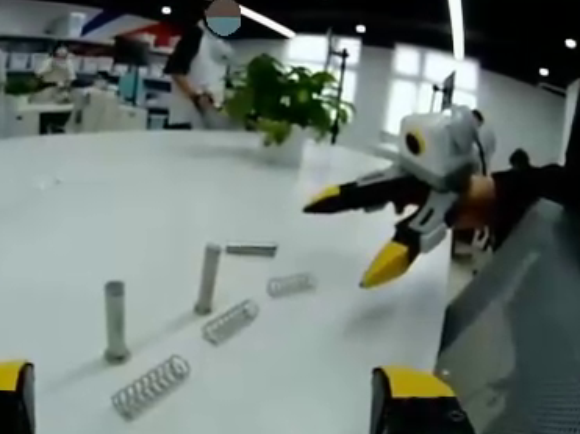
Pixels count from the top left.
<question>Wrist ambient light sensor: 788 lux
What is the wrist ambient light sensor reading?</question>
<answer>The wrist ambient light sensor reads 788 lux.</answer>
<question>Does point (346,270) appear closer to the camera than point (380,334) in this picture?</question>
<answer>Nope.</answer>
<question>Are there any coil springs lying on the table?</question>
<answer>Yes, there are.</answer>
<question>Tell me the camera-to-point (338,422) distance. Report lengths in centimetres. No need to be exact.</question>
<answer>Roughly 18cm.</answer>
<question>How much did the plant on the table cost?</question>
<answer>I can't tell the plant's price from the photo.</answer>
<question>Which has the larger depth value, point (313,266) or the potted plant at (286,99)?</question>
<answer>That's the potted plant at (286,99).</answer>
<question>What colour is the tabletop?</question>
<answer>White.</answer>
